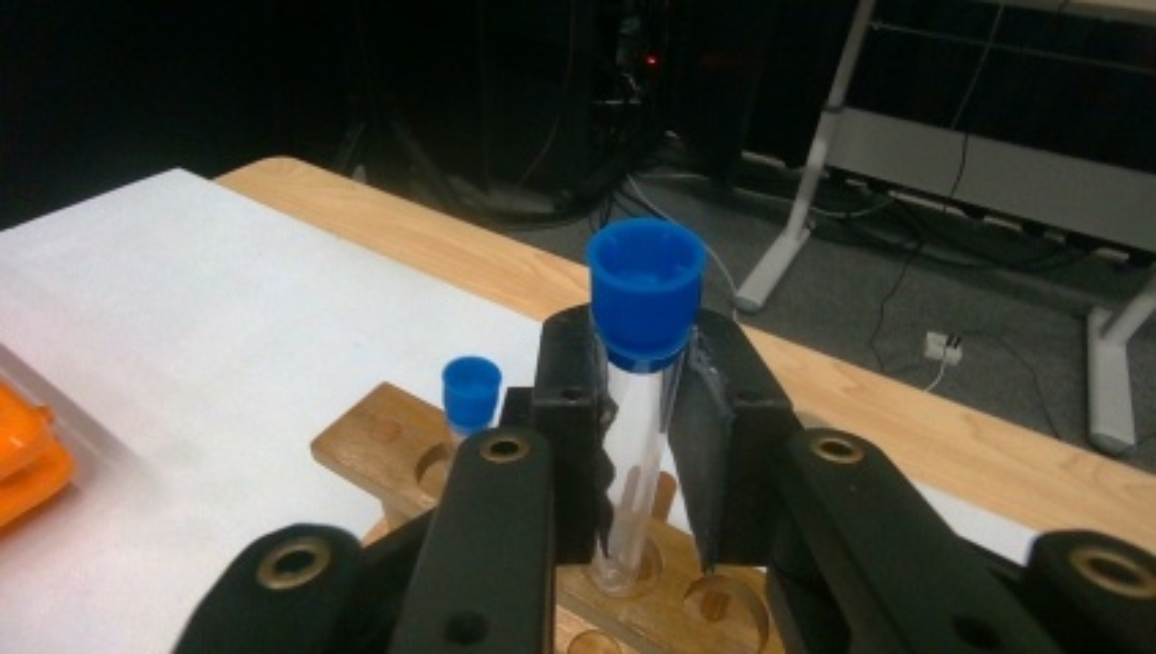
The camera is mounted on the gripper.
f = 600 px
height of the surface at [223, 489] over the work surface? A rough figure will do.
~0 millimeters.
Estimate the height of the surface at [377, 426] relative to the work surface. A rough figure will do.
~90 millimeters.
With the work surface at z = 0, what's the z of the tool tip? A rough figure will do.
~172 millimeters.
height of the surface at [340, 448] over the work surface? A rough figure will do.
~89 millimeters.
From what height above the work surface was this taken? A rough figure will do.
~246 millimeters.
